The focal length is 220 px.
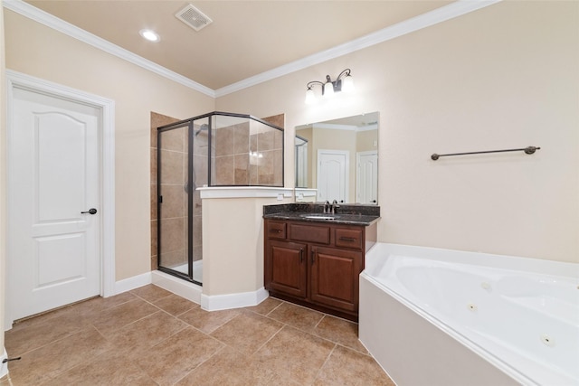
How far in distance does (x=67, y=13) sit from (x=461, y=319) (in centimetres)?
402

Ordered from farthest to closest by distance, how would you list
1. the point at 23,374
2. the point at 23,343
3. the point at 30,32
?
the point at 30,32
the point at 23,343
the point at 23,374

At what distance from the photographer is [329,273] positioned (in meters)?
1.93

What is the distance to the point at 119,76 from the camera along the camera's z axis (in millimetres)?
2449

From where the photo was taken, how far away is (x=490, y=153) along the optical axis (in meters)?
1.76

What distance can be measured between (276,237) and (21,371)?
73.7 inches

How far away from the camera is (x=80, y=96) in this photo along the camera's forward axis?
84.6 inches

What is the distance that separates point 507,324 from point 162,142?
11.8 ft

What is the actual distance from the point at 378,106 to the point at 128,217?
3.00 m

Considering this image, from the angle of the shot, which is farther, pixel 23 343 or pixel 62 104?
pixel 62 104

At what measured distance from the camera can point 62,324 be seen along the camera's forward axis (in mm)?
1845

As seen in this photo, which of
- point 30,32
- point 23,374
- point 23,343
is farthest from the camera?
point 30,32

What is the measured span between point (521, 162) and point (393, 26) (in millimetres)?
1617

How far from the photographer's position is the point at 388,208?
2.19m

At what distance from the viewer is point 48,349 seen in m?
1.55

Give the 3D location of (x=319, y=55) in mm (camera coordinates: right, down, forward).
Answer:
(346, -1570, 2506)

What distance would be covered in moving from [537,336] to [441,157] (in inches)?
52.4

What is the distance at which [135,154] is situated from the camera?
256 cm

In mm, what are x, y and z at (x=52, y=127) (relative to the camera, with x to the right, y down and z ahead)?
(-2189, -611, 2031)

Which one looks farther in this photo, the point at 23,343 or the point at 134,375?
the point at 23,343

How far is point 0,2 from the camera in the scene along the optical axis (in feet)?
3.95

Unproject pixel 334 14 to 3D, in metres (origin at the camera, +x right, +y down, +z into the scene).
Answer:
(0.40, -1.58, 1.94)

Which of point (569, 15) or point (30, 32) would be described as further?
point (30, 32)
